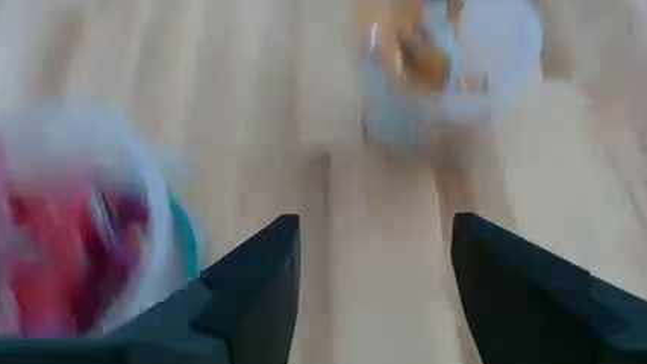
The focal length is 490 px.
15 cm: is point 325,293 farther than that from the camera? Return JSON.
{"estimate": true}

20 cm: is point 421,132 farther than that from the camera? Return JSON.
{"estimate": true}

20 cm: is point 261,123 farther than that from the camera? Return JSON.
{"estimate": true}

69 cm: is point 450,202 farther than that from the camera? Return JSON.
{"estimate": false}

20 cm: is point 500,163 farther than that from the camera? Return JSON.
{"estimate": true}

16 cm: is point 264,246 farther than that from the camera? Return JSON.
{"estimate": false}

